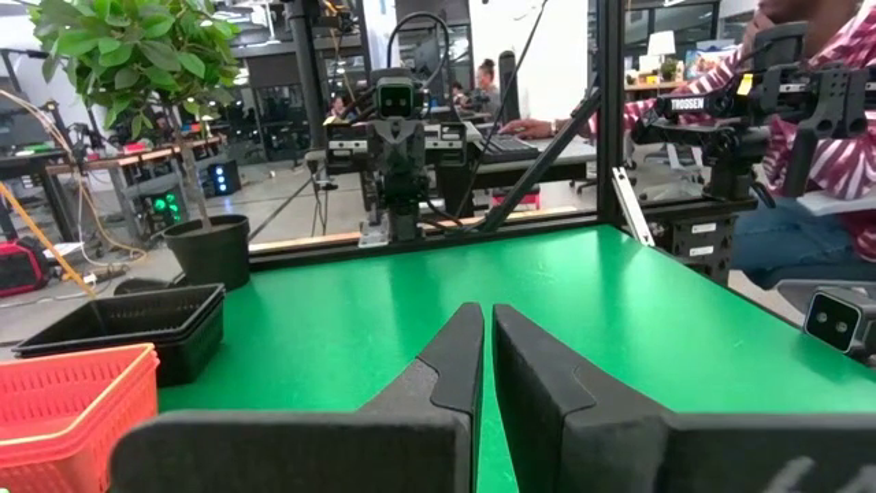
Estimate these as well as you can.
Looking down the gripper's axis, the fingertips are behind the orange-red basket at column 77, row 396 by 21.4 cm.
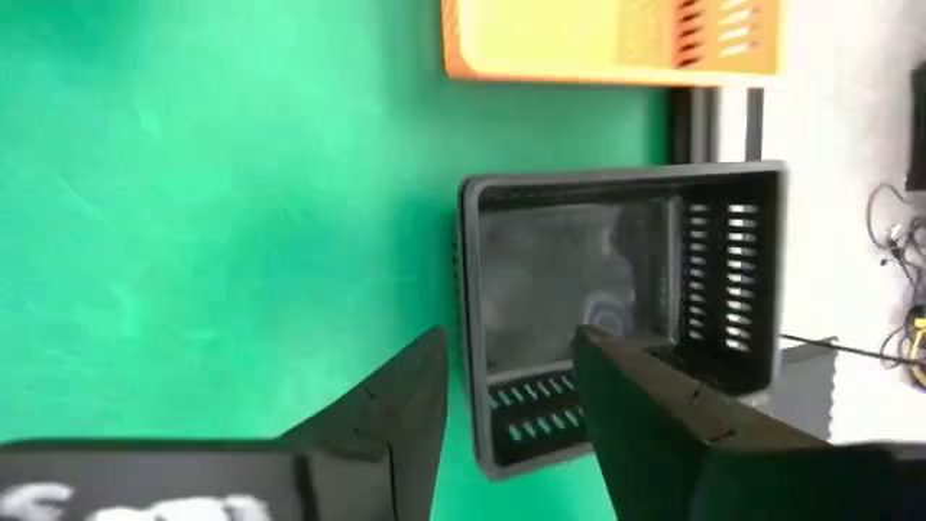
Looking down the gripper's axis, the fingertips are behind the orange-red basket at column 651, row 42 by 16.1 cm.
